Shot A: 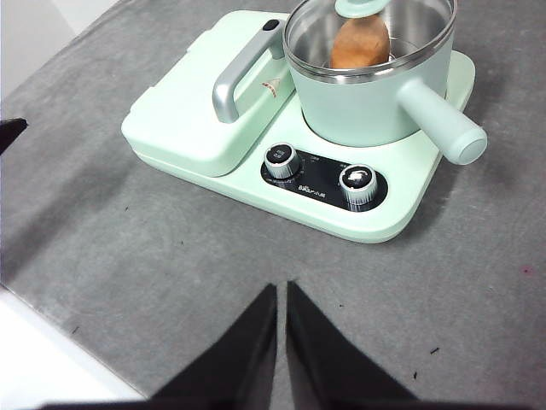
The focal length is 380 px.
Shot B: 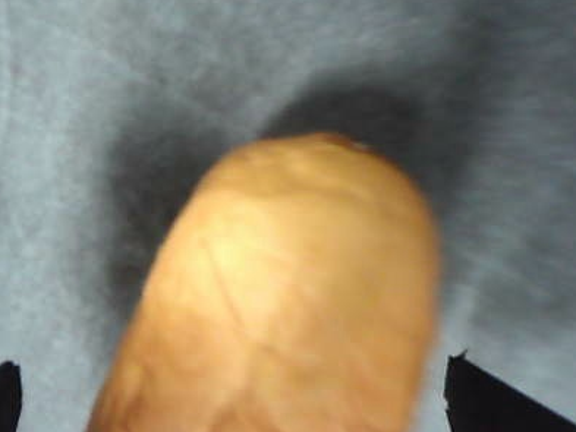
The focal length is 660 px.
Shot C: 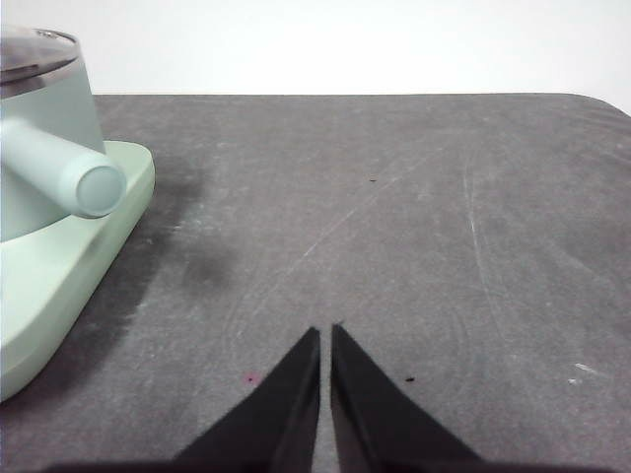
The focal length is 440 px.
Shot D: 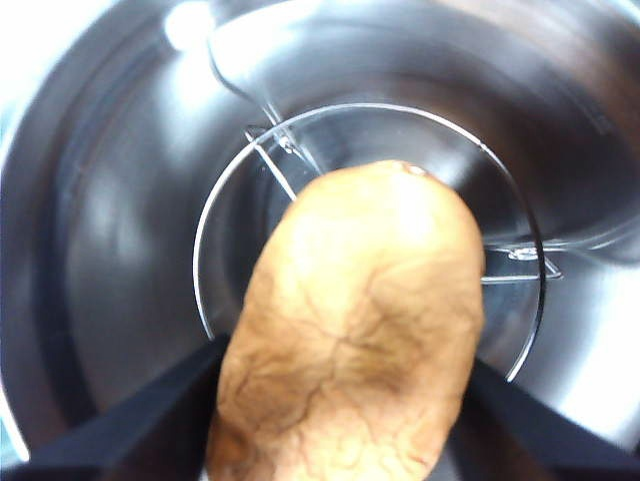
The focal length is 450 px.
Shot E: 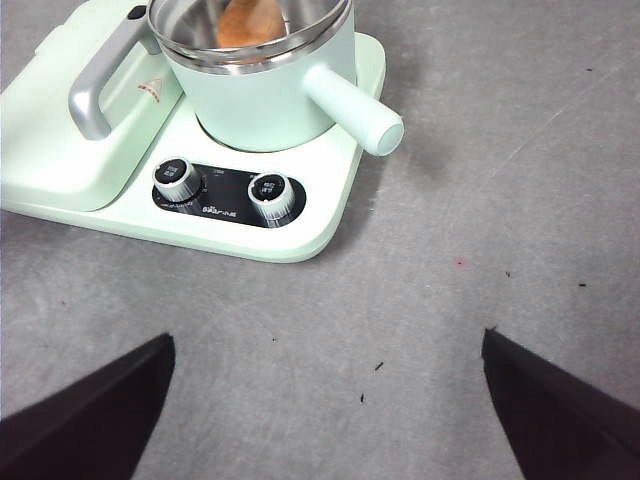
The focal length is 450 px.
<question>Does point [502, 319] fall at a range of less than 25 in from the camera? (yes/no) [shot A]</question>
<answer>yes</answer>
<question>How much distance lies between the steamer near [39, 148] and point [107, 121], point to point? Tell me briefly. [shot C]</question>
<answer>Measured point to point, the steamer near [39, 148] and point [107, 121] are 15.8 in apart.</answer>
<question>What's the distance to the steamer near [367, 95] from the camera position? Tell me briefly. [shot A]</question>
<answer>The depth of the steamer near [367, 95] is 13.0 in.</answer>
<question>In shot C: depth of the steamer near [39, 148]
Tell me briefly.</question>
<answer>The steamer near [39, 148] is at a depth of 8.6 in.</answer>
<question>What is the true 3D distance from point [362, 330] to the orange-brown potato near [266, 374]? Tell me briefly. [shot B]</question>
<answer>Point [362, 330] and the orange-brown potato near [266, 374] are 0.6 in apart.</answer>
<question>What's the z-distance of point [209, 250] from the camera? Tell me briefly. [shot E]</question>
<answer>The depth of point [209, 250] is 14.7 in.</answer>
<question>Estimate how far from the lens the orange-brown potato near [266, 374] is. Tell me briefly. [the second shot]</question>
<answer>The z-distance from the camera to the orange-brown potato near [266, 374] is 3.8 in.</answer>
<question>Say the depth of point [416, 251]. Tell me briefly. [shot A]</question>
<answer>Along the camera's viewing axis, point [416, 251] is 14.6 in out.</answer>
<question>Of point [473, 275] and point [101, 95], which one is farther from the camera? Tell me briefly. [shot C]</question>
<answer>Comparing how far point [101, 95] and point [473, 275] are from the camera, the farther is point [101, 95].</answer>
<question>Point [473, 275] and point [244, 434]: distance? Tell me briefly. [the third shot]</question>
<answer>Point [473, 275] and point [244, 434] sit about 11.1 in from each other.</answer>
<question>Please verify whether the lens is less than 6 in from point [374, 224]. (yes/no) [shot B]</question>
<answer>yes</answer>
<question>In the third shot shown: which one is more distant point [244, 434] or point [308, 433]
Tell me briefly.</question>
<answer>As for point [244, 434] and point [308, 433], the farther away is point [308, 433].</answer>
